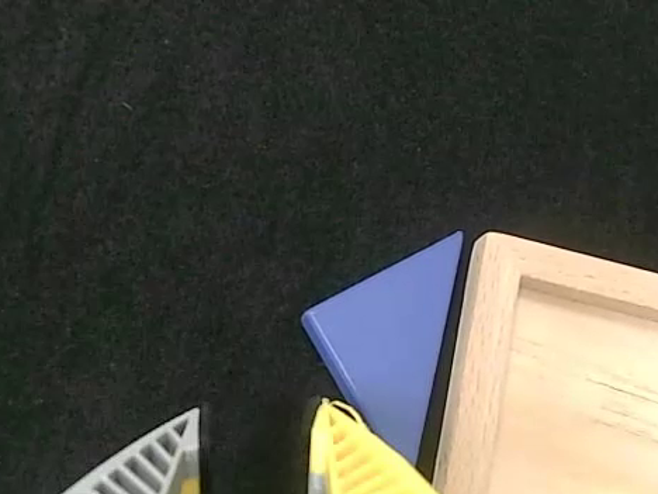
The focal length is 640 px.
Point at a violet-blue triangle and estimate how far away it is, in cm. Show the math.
Position in the image: (394, 339)
Edge pixels: (301, 318), (440, 347)
Size in pixels = sqrt((440 - 301)^2 + (347 - 318)^2) = 142 px
Physical size ≈ 3.4 cm
Distance = focal length * physical size / size in pixels = 640 * 3.4 / 142 = 15.3 cm
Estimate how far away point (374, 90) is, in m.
0.178
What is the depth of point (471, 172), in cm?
17.5
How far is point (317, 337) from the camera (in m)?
0.155
